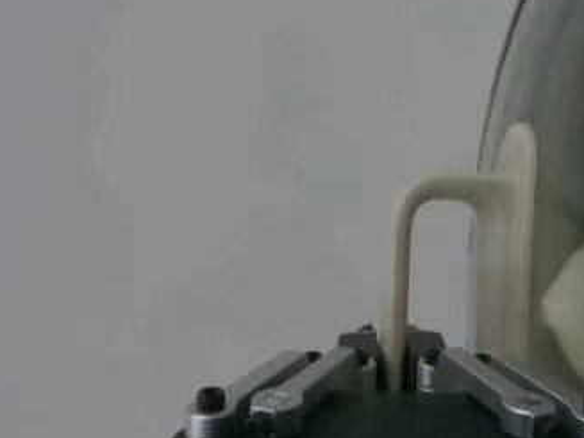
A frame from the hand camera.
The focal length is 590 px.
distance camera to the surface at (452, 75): 47.4 cm.
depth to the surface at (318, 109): 49.5 cm.
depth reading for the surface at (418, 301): 49.4 cm.
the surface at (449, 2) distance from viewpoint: 46.8 cm.
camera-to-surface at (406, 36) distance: 47.6 cm.
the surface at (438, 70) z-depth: 47.6 cm.
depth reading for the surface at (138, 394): 52.5 cm.
